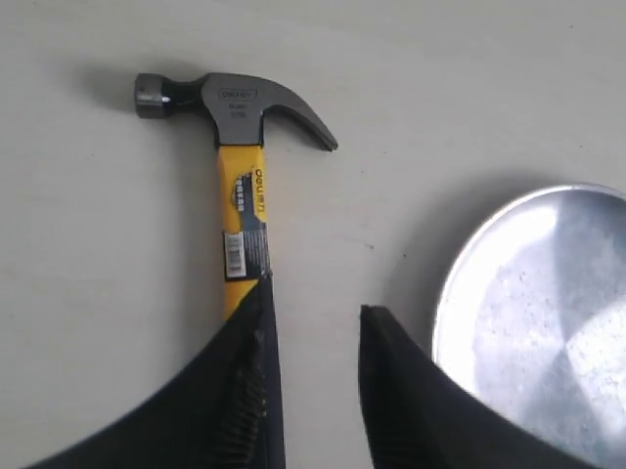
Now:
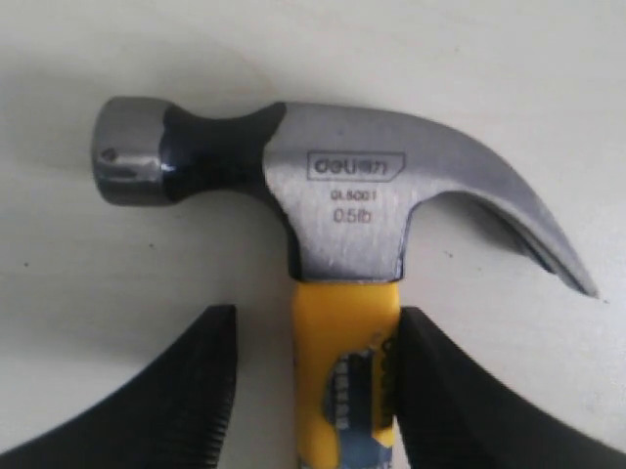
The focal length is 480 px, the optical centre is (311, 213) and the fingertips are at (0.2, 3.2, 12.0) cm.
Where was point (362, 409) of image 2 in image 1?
[249, 201]
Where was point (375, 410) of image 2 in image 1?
[255, 202]
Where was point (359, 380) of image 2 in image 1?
[247, 187]
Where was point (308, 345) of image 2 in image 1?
[224, 173]
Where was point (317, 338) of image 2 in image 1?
[227, 169]
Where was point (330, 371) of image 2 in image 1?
[234, 184]
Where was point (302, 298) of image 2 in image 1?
[221, 153]
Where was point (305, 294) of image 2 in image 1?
[221, 150]
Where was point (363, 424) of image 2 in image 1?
[250, 208]
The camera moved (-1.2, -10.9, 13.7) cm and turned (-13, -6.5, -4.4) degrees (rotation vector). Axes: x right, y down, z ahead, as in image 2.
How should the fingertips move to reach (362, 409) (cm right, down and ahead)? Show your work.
Match in image 1: (249, 201)
Lens distortion: small
With the camera's turn undone = (249, 201) rotated by (13, 6.5, 4.4) degrees = (308, 87)
Parallax in y = 87 − 409 = -322 px
Pixels from centre = 87 − 213 = -126 px
Depth = (focal length × move down − pixels from centre × move ahead) / parallax = (480 × (-10.9) − (-126) × 13.7) / (-322) = (-5232 − (-1726.2)) / (-322) = -3505.8 / (-322) = 10.9 cm
Right of the camera = (x − centre x) × depth / focal length = (362 − 311) × 10.9 / 480 = 1.2 cm
Down from the camera = (y − centre y) × depth / focal length = (409 − 213) × 10.9 / 480 = 4.5 cm
Offset = (right, down, depth) − fingertips = (1.2, 4.5, 10.9) − (0.2, 3.2, 12.0) = (1.0, 1.3, -1.1) cm
Between the fingers? yes
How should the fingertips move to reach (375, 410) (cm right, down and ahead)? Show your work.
Match in image 1: (255, 202)
Lens distortion: small
With the camera's turn undone = (255, 202) rotated by (13, 6.5, 4.4) degrees = (314, 89)
Parallax in y = 89 − 410 = -321 px
Pixels from centre = 89 − 213 = -124 px
Depth = (focal length × move down − pixels from centre × move ahead) / parallax = (480 × (-10.9) − (-124) × 13.7) / (-321) = (-5232 − (-1698.8)) / (-321) = -3533.2 / (-321) = 11.0 cm
Right of the camera = (x − centre x) × depth / focal length = (375 − 311) × 11.0 / 480 = 1.5 cm
Down from the camera = (y − centre y) × depth / focal length = (410 − 213) × 11.0 / 480 = 4.5 cm
Offset = (right, down, depth) − fingertips = (1.5, 4.5, 11.0) − (0.2, 3.2, 12.0) = (1.3, 1.3, -1.0) cm
Between the fingers? yes
